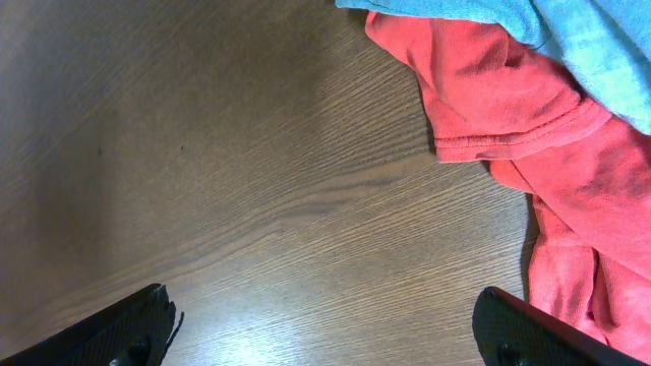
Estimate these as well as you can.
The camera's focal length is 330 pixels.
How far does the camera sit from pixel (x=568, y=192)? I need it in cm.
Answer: 18.3
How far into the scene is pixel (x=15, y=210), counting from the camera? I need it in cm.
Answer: 39.2
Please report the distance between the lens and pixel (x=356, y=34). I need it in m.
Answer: 0.214
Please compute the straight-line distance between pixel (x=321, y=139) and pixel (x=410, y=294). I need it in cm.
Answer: 13.1
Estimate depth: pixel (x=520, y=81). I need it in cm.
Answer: 16.9
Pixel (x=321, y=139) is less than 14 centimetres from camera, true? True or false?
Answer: false
